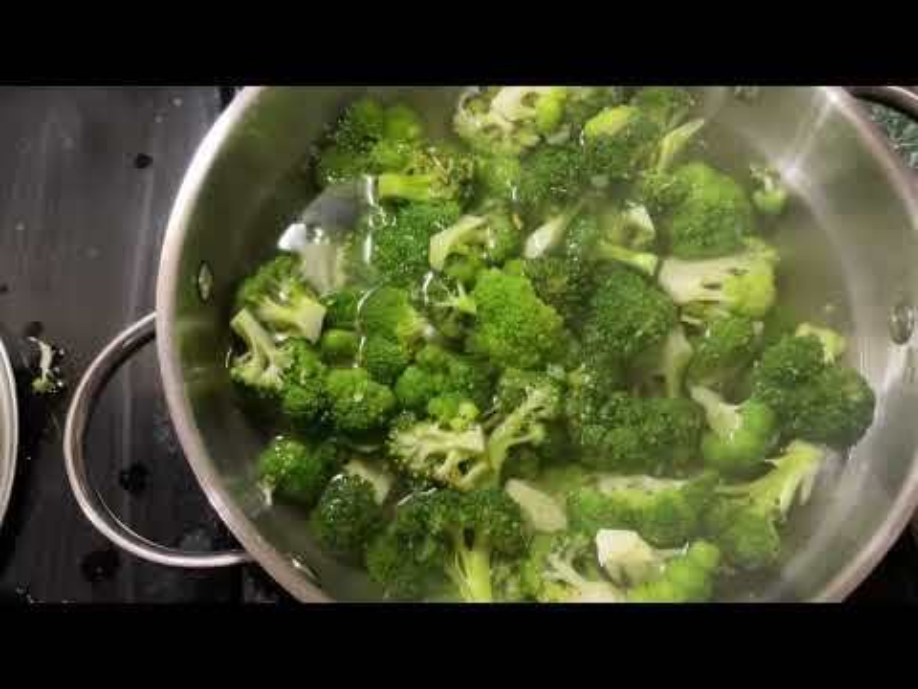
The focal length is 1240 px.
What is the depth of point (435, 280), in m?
0.489
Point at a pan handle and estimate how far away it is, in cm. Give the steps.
Pixel: (79, 460)
Edge pixels: (92, 362), (152, 561)
Size in pixels = sqrt((152 - 92)^2 + (561 - 362)^2) = 208 px
Real size ≈ 7.4 cm
Distance from the camera = focal length * real size / size in pixels = 1240 * 7.4 / 208 = 44.1 cm
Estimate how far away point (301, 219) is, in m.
0.523
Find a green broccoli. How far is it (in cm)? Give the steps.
Pixel: (446, 544)
Edge pixels: (368, 567), (523, 521)
Size in pixels = sqrt((523 - 368)^2 + (567 - 521)^2) = 162 px
Real size ≈ 5.9 cm
Distance from the camera = focal length * real size / size in pixels = 1240 * 5.9 / 162 = 45.2 cm
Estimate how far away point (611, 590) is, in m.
0.446
